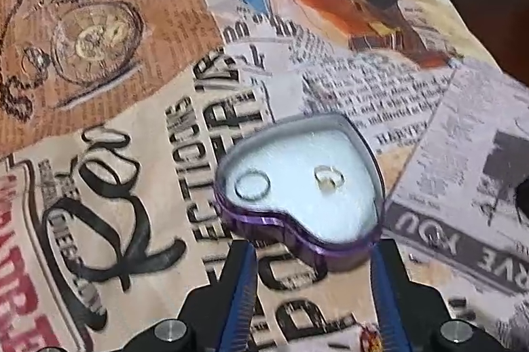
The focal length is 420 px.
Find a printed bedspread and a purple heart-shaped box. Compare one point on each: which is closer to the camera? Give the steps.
Printed bedspread: pixel (125, 225), depth ≈ 24.9 cm
Purple heart-shaped box: pixel (294, 232), depth ≈ 22.4 cm
Compare the depths: 22.4 < 24.9
Closer to the camera: purple heart-shaped box
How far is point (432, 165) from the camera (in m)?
0.295
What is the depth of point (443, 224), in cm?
25.7
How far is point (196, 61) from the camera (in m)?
0.420
